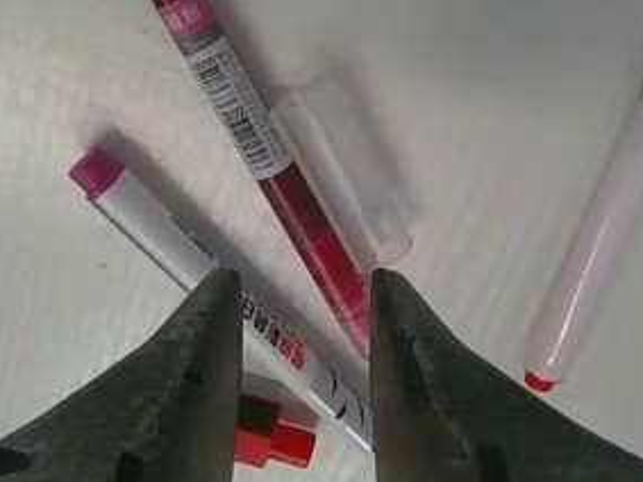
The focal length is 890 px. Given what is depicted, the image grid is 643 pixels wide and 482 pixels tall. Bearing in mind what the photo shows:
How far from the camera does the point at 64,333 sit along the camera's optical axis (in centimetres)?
22.1

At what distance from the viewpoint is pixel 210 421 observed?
0.104m

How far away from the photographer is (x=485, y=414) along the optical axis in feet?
0.292

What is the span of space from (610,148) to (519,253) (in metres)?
0.030

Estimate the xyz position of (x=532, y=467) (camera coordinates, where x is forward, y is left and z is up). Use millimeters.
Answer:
(74, -17, -18)

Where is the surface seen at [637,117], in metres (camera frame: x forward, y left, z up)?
(0.172, -0.062, 0.024)

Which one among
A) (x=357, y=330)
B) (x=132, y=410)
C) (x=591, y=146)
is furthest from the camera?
(x=357, y=330)

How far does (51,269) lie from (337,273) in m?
0.070

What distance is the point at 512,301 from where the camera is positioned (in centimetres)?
20.0

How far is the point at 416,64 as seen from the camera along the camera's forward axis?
6.84 inches

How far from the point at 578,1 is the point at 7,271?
0.468 feet

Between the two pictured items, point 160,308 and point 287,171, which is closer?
point 287,171

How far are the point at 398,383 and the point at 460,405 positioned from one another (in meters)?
0.010

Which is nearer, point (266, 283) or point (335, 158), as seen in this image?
point (335, 158)

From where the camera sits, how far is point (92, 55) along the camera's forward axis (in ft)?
0.593

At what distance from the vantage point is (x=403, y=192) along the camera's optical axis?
0.621ft

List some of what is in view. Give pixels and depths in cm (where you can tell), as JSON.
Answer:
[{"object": "clear cap", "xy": [341, 169]}, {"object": "red pen cap", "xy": [273, 435], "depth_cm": 22.1}, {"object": "magenta-ended pen", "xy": [182, 237], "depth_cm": 19.6}]

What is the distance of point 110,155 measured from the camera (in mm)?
191
